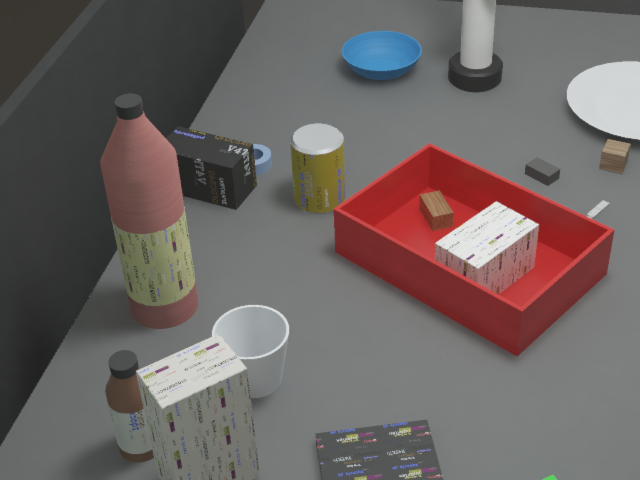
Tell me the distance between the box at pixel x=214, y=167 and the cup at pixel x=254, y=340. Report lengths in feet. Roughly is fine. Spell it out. One foot.
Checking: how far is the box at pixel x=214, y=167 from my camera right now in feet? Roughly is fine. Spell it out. Five feet.
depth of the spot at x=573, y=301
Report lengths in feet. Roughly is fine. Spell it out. Four feet.
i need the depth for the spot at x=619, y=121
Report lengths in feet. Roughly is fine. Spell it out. Six feet.
